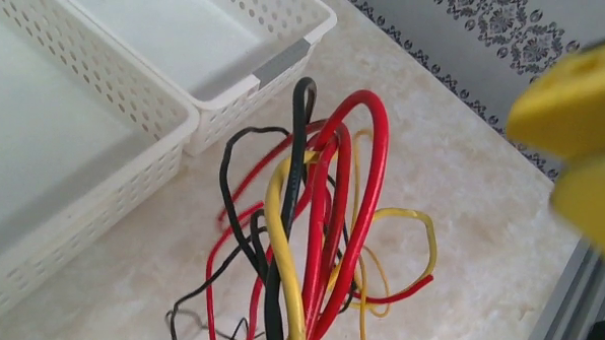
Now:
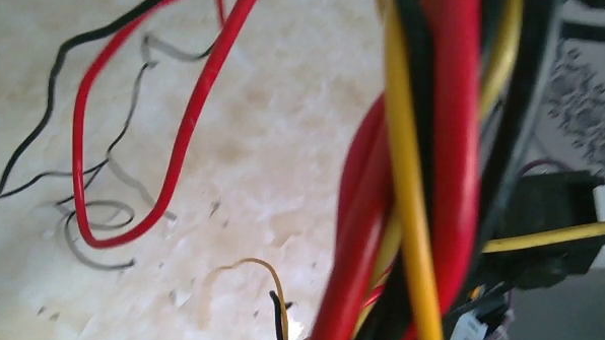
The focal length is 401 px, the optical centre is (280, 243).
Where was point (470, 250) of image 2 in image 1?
moved
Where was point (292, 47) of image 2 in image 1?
[419, 190]
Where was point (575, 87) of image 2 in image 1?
out of view
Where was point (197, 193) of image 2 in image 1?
[340, 338]
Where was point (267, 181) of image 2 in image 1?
[402, 323]
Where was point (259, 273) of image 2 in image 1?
out of view
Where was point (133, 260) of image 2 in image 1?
out of view
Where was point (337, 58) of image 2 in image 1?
[461, 195]
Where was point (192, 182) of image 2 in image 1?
[336, 327]
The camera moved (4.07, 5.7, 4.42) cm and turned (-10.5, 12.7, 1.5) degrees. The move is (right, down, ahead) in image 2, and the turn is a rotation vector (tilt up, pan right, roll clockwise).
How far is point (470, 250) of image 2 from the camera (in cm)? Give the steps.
Match in image 1: it moved, so can't triangulate
Estimated depth: about 4.7 cm
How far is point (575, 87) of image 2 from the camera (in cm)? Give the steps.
Match in image 1: out of view, so can't triangulate
Estimated depth: about 52.4 cm
